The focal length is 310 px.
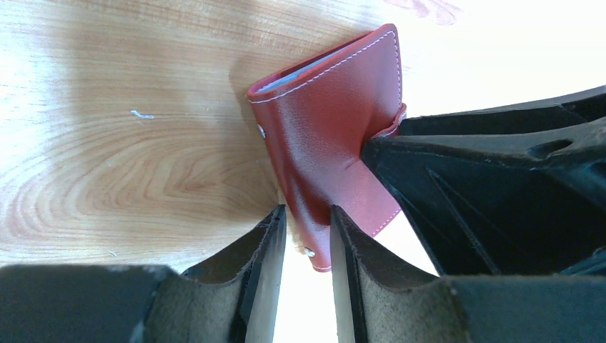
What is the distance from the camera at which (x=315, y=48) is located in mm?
132

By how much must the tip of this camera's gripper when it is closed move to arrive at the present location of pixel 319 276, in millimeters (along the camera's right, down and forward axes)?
(8, 46, 41)

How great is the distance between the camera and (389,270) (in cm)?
7.4

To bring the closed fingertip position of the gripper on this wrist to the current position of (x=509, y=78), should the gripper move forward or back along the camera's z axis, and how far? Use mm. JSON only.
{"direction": "forward", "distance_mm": 100}

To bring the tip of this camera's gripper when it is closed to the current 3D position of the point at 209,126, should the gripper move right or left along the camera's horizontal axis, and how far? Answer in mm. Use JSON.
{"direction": "left", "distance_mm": 36}

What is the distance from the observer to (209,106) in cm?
11.4

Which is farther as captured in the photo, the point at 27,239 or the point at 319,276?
the point at 319,276

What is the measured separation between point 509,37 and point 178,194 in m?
0.252

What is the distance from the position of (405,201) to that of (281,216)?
0.052m

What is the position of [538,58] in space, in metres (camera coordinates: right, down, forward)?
(0.203, -0.102, 0.270)

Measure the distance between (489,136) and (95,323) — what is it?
0.109m

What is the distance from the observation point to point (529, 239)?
90 mm

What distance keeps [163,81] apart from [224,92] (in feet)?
0.071

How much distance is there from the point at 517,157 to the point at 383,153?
5.5cm

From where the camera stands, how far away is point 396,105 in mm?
154

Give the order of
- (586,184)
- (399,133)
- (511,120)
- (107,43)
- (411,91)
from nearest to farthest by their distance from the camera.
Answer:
(586,184), (107,43), (511,120), (399,133), (411,91)

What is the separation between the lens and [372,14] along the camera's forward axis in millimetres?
144

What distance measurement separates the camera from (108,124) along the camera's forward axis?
0.317 feet

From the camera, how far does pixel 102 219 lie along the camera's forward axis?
10.5 cm

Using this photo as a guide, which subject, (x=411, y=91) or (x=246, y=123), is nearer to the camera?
(x=246, y=123)

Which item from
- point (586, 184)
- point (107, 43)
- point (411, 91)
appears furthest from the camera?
point (411, 91)

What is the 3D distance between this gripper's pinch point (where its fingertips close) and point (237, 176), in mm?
38

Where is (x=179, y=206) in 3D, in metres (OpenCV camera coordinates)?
(-0.050, 0.013, 0.121)

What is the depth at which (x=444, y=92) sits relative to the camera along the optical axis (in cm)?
20.1

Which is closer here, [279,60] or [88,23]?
[88,23]

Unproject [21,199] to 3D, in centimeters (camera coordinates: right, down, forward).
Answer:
(-8.5, 0.7, 9.0)

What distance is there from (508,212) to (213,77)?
10.7 centimetres
